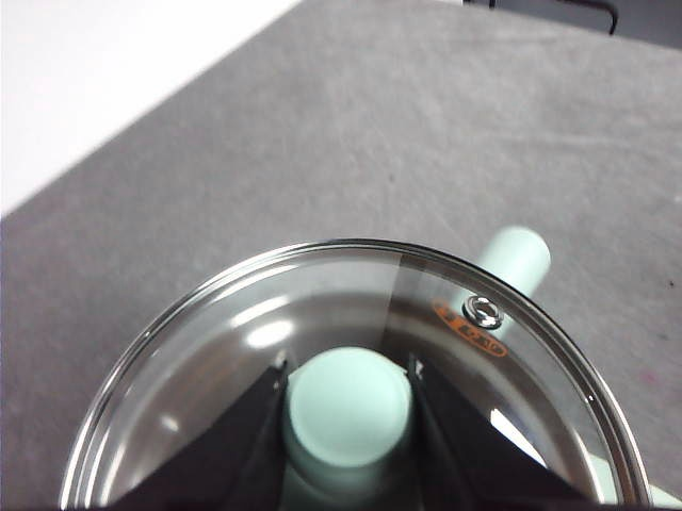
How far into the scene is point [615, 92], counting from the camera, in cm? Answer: 53.9cm
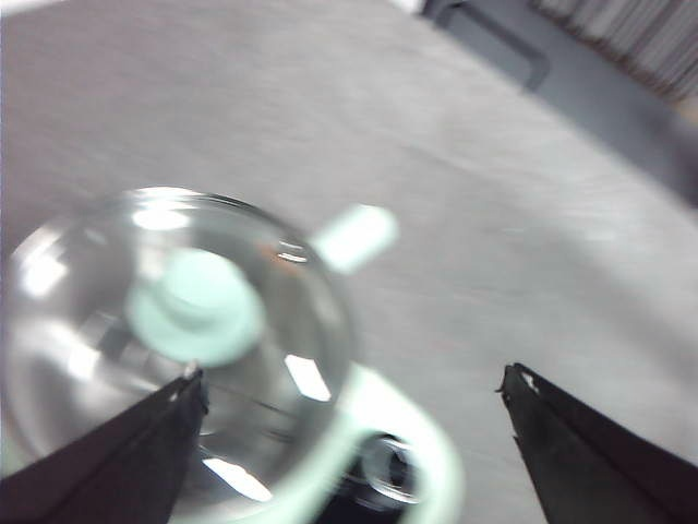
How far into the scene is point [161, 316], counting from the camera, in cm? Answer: 19.9cm
